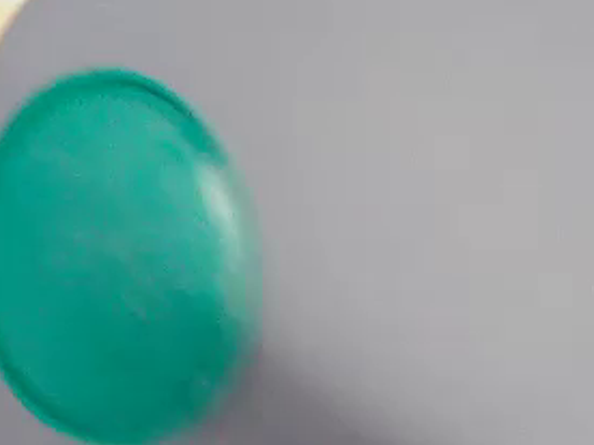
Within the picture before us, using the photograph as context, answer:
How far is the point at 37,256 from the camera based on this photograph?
0.138 m

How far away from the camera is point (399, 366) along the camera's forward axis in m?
0.123

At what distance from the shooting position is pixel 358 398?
0.124 meters

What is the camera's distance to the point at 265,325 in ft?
0.425

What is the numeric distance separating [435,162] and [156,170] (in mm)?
61

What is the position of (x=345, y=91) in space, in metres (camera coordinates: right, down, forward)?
(0.010, -0.028, 0.131)

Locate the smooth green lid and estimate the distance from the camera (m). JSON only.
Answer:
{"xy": [106, 259], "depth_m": 0.135}

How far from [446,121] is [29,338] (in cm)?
11.5

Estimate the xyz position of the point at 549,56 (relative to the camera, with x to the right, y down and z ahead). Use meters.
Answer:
(0.055, -0.037, 0.122)

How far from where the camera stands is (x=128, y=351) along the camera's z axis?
0.131m

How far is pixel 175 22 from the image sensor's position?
141mm

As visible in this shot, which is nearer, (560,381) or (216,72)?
(560,381)

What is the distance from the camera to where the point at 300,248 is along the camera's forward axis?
0.130 meters

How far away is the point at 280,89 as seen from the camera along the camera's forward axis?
0.439 feet

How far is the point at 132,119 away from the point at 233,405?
0.069m

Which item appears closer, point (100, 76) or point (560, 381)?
point (560, 381)

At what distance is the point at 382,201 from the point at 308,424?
0.166 feet

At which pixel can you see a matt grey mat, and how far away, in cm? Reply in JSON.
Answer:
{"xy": [584, 162], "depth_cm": 11.9}
